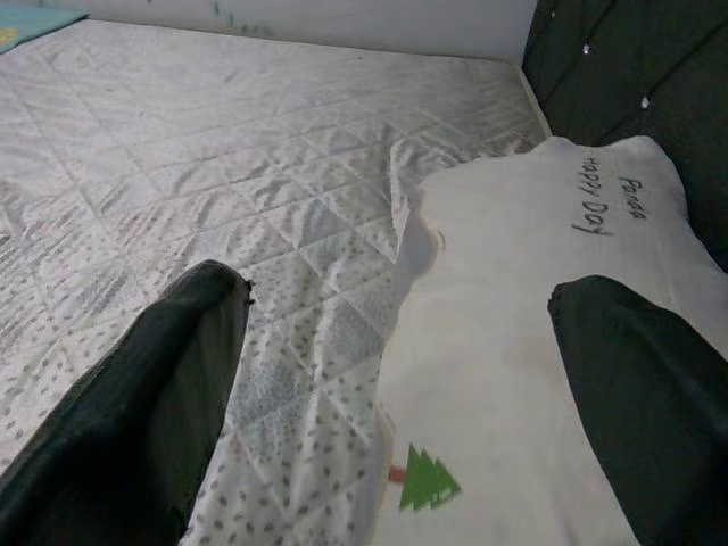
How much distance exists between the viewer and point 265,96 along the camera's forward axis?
37.97 inches

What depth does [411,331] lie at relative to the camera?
39.0 centimetres

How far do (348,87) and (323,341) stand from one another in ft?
2.322

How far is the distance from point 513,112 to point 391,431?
2.735ft

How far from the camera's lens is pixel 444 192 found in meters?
0.529

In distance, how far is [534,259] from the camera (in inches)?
14.91

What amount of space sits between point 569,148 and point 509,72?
699 mm

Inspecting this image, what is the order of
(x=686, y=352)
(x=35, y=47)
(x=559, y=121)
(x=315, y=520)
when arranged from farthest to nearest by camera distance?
(x=35, y=47) → (x=559, y=121) → (x=315, y=520) → (x=686, y=352)

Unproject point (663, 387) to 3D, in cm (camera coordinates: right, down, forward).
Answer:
(4.3, 1.7, 6.8)

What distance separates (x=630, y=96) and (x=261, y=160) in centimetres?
55.6

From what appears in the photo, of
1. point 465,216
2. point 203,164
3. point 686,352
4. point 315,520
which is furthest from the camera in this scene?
point 203,164

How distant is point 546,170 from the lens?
19.57 inches

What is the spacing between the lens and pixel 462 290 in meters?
0.383

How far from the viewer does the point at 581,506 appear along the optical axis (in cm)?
24.8

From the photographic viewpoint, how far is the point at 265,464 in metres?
0.407

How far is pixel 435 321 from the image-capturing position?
0.376 m

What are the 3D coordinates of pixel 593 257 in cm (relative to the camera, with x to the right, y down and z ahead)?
(18.2, -1.0, 37.1)

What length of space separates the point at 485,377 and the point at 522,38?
3.675 ft

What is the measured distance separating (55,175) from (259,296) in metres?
0.417

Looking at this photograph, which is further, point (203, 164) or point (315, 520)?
point (203, 164)

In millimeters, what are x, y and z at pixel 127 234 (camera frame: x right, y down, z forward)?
(-313, -47, 612)

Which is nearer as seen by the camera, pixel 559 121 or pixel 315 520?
pixel 315 520
